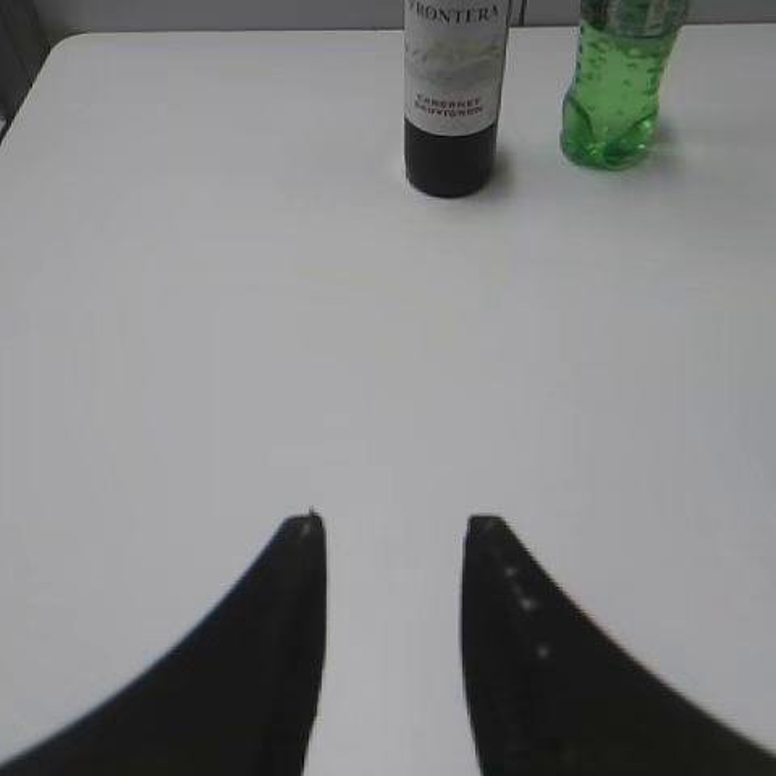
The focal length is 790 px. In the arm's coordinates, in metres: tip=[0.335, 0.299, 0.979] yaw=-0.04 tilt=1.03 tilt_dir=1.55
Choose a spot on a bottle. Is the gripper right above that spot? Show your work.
Bottle: pixel (456, 39)
Going straight down, the gripper lands: below the picture
Error right in the picture: about 0.035 m
Error up in the picture: about 0.398 m
Picture right, in the arm's axes = (cos(yaw), sin(yaw)) = (cos(-0.04), sin(-0.04)) = (0.999, -0.040)
Picture up, in the arm's axes = (-sin(yaw), cos(yaw)) = (0.040, 0.999)
Move = error right * picture right + error up * picture up = 0.035 * (0.999, -0.040) + 0.398 * (0.040, 0.999) = (0.051, 0.396) m
Goal = tip + move = (0.335, 0.299) + (0.051, 0.396) = (0.386, 0.695) m
Distance to move = sqrt(0.051^2 + 0.396^2) = 0.399 m
Lined up (within 0.02 m)? 0.399 >= 0.02, so no
